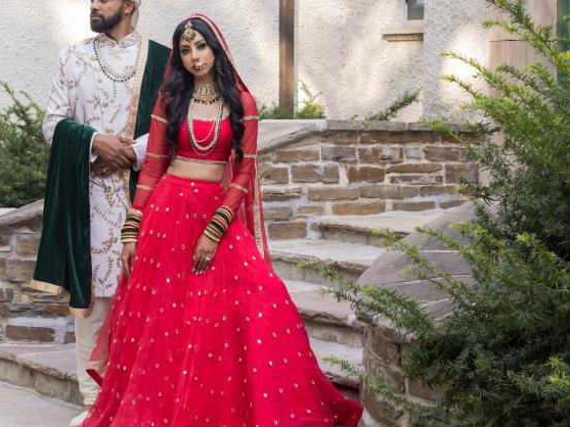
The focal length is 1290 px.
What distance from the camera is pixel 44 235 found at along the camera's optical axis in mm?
5472

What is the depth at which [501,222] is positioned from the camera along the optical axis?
11.2 ft

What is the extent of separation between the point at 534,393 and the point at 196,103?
7.33 feet

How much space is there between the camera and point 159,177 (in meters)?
5.09

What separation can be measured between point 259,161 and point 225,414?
290 centimetres

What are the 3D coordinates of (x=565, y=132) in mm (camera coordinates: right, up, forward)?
(676, 197, 3126)

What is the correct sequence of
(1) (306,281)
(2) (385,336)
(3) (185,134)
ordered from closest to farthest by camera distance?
(2) (385,336) → (3) (185,134) → (1) (306,281)

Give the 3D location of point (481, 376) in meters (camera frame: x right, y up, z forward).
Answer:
(0.50, -0.41, 3.31)

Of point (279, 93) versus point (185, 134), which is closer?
point (185, 134)

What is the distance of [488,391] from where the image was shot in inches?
129

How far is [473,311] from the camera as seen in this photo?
3.42 metres

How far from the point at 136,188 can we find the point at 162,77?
53cm

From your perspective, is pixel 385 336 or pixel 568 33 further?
pixel 568 33

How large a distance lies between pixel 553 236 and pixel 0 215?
4.39 meters

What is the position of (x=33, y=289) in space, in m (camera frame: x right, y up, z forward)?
(-1.39, -0.42, 7.06)

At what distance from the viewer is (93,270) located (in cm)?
540

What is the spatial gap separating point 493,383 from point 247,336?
1631mm

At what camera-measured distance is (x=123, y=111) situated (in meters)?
5.40

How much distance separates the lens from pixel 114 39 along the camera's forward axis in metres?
5.41

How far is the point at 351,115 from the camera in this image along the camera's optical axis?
10848 millimetres

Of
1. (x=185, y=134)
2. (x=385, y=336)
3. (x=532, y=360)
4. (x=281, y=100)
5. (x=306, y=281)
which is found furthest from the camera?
(x=281, y=100)

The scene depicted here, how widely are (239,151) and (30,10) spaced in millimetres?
4830

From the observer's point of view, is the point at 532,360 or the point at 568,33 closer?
the point at 532,360
